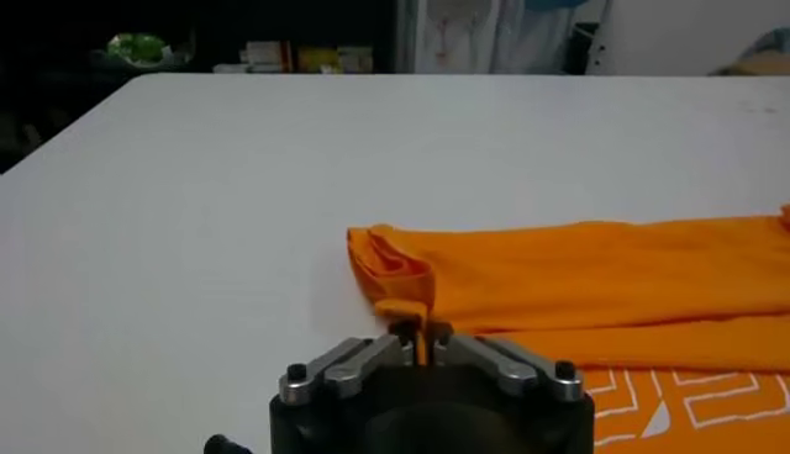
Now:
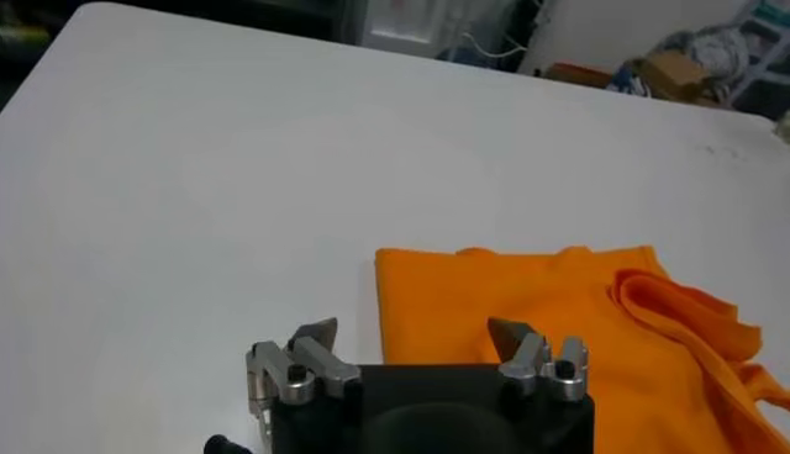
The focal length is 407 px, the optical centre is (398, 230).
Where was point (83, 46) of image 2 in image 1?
[125, 103]
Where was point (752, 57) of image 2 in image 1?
out of view
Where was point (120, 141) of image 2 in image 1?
[125, 155]
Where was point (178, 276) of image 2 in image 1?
[129, 238]
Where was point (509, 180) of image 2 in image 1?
[484, 155]
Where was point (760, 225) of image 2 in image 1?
out of view
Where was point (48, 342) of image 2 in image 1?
[9, 281]
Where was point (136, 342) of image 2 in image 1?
[75, 281]
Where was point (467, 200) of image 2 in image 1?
[430, 173]
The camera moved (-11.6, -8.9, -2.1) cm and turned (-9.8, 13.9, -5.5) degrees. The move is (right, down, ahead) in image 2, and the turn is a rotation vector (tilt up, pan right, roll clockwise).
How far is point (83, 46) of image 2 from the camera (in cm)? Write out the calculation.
Match in image 1: (125, 103)
Lens distortion: small
With the camera's turn undone = (125, 103) rotated by (9.8, -13.9, 5.5) degrees = (-64, -64)
Shift in x = -64 - 83 = -147 px
Pixels from centre = -64 - 398 = -462 px
Depth = (focal length * move right - pixels from centre * move ahead) / shift = (407 * (-11.6) - (-462) * (-2.1)) / (-147) = (-4721.2 - 970.2) / (-147) = -5691.4 / (-147) = 38.7 cm
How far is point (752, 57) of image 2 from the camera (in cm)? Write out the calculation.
Match in image 1: out of view, so can't triangulate
Depth by eye ~ 212.8 cm
